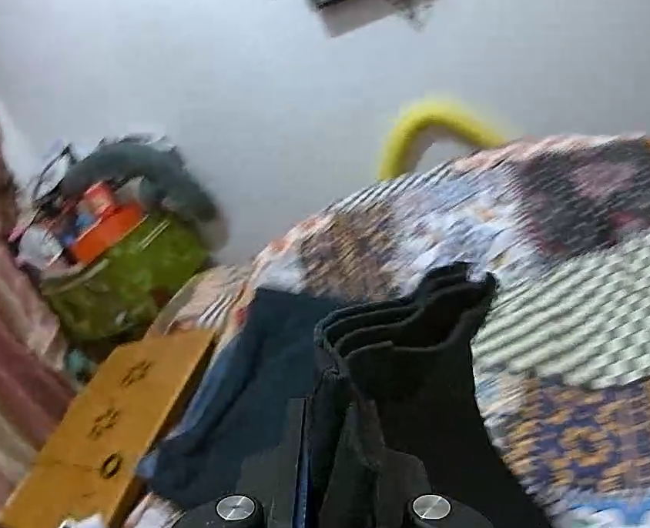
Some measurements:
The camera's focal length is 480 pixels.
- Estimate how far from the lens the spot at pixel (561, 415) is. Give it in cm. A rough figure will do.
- About 35 centimeters
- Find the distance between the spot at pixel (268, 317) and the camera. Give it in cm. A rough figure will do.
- About 63 centimeters
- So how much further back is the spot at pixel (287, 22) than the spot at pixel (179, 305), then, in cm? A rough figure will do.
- About 21 centimeters
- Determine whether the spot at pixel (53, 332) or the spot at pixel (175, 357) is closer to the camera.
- The spot at pixel (175, 357)
